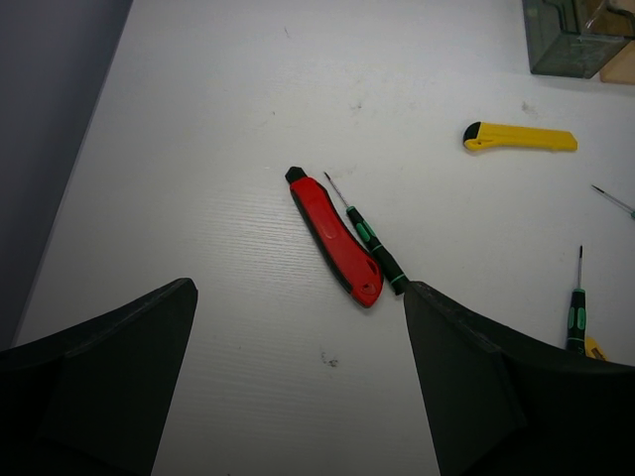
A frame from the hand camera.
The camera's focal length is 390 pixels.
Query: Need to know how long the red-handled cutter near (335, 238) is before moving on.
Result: 0.152 metres
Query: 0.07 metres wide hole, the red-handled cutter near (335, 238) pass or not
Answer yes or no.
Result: yes
